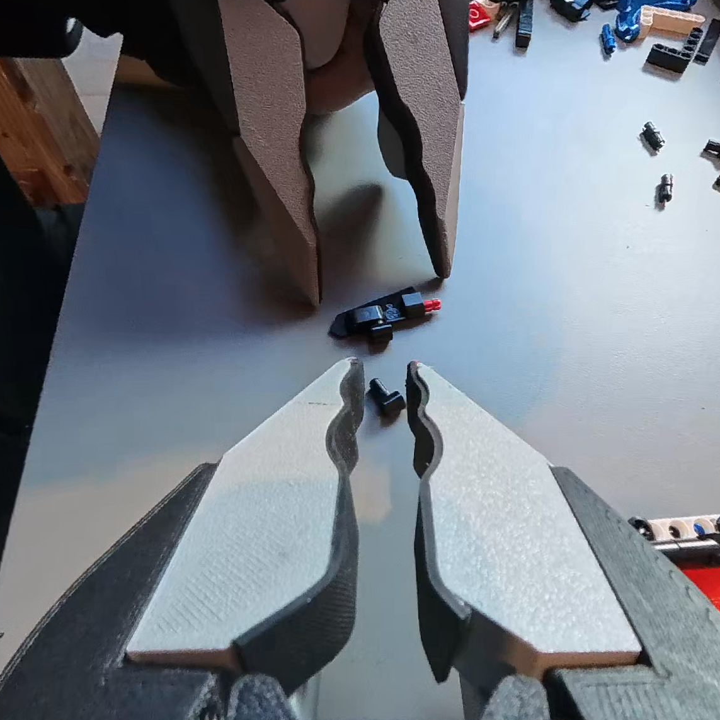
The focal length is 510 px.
distance point (x=433, y=74) and point (x=286, y=146)
(in cm) No need to be exact.
Answer: 6 centimeters
From where this photo was taken, how far away is point (x=286, y=146), in cm? No need to be exact.
Answer: 19 centimeters
Say which is more distant from the camera: point (x=258, y=494) or point (x=96, y=121).
Answer: Point (x=96, y=121)
Which is farther from the spot the photo was taken from, point (x=433, y=74) or point (x=65, y=651)?
Answer: Point (x=433, y=74)
Verify: point (x=66, y=211) has smaller depth from the camera than point (x=671, y=326). Yes or no?
Answer: No
